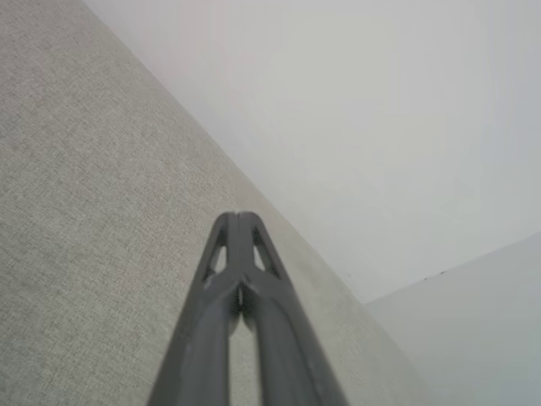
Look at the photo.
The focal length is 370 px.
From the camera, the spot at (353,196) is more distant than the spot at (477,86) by fourteen centimetres.
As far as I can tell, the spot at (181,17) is fifty centimetres from the camera.
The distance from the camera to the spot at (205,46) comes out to fifty-three centimetres.
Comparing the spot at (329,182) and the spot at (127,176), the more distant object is the spot at (329,182).
